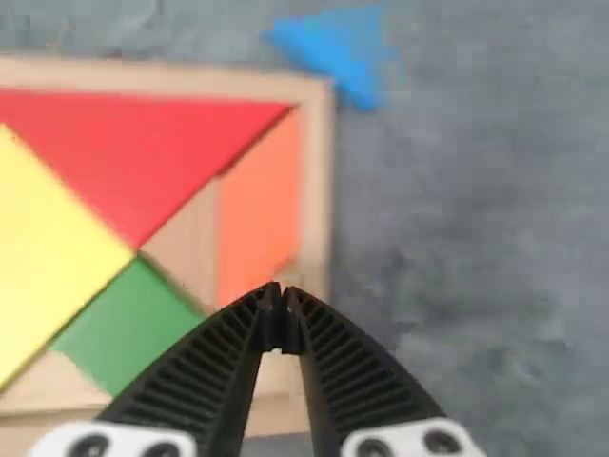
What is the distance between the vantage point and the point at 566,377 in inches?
6.74

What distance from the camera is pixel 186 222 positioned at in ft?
0.47

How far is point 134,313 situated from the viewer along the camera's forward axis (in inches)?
5.51

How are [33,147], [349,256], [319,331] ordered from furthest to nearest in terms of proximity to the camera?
[349,256] > [33,147] > [319,331]

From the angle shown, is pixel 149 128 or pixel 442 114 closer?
pixel 149 128

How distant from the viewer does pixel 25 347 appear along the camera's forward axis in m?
0.13

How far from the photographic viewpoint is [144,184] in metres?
0.14

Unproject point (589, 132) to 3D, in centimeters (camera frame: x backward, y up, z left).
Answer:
(-17.3, 3.7, -11.6)

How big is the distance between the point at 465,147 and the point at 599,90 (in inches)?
2.47

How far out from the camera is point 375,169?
0.16 m

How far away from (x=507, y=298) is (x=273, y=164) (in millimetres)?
104

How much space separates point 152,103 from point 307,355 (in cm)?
9.5

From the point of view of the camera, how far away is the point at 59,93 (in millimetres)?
136

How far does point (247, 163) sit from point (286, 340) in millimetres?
62

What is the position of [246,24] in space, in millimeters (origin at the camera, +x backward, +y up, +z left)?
(-152, 70, 19)

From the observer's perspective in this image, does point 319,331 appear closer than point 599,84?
Yes

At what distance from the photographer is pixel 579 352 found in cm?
17.2

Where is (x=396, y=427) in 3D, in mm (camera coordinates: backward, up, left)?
(-75, -35, -17)

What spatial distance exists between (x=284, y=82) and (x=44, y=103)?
76 mm

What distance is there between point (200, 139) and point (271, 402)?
0.09 metres

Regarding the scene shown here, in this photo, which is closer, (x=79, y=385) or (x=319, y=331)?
(x=319, y=331)

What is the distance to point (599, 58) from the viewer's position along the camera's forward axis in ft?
0.57

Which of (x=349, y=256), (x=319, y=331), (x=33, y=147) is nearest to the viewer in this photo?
(x=319, y=331)
